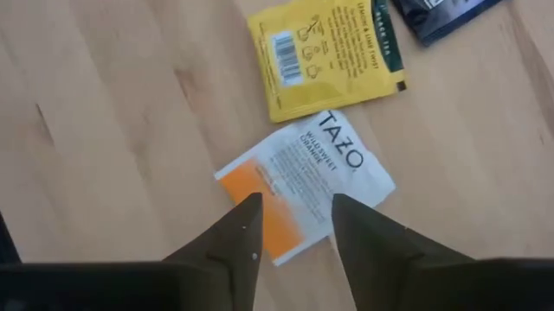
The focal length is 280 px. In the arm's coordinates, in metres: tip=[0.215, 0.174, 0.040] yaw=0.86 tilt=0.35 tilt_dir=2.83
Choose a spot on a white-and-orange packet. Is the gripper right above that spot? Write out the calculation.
White-and-orange packet: pixel (303, 183)
Where the gripper would land: (306, 186)
Offset right in the picture ≈ -0.001 m
Offset up in the picture ≈ 0.002 m
Picture right, in the arm's axes = (cos(yaw), sin(yaw)) = (cos(0.86), sin(0.86)) = (0.652, 0.758)
Picture up, in the arm's axes = (-sin(yaw), cos(yaw)) = (-0.758, 0.652)
Move = offset right * picture right + offset up * picture up = -0.001 * (0.652, 0.758) + 0.002 * (-0.758, 0.652) = (-0.002, 0.001) m
New position = tip + move = (0.215, 0.174) + (-0.002, 0.001) = (0.213, 0.175) m
Length of the move = sqrt((-0.002)^2 + 0.001^2) = 0.002 m
Lined up (within 0.02 m)? 0.002 < 0.02, so yes
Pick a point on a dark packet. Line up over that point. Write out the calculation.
Dark packet: pixel (441, 13)
Where the gripper would land: (306, 186)
Offset right in the picture ≈ 0.070 m
Offset up in the picture ≈ 0.093 m
Picture right, in the arm's axes = (cos(yaw), sin(yaw)) = (cos(0.86), sin(0.86)) = (0.652, 0.758)
Picture up, in the arm's axes = (-sin(yaw), cos(yaw)) = (-0.758, 0.652)
Move = offset right * picture right + offset up * picture up = 0.070 * (0.652, 0.758) + 0.093 * (-0.758, 0.652) = (-0.025, 0.114) m
New position = tip + move = (0.215, 0.174) + (-0.025, 0.114) = (0.190, 0.288) m
Length of the move = sqrt((-0.025)^2 + 0.114^2) = 0.117 m
Lined up to begin with (within 0.02 m)? 0.117 >= 0.02, so no
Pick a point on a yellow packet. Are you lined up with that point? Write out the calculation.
Yellow packet: pixel (325, 52)
Where the gripper would land: (306, 186)
Offset right in the picture ≈ 0.009 m
Offset up in the picture ≈ 0.075 m
Picture right, in the arm's axes = (cos(yaw), sin(yaw)) = (cos(0.86), sin(0.86)) = (0.652, 0.758)
Picture up, in the arm's axes = (-sin(yaw), cos(yaw)) = (-0.758, 0.652)
Move = offset right * picture right + offset up * picture up = 0.009 * (0.652, 0.758) + 0.075 * (-0.758, 0.652) = (-0.051, 0.056) m
New position = tip + move = (0.215, 0.174) + (-0.051, 0.056) = (0.164, 0.230) m
Length of the move = sqrt((-0.051)^2 + 0.056^2) = 0.076 m
Lined up (within 0.02 m)? 0.076 >= 0.02, so no
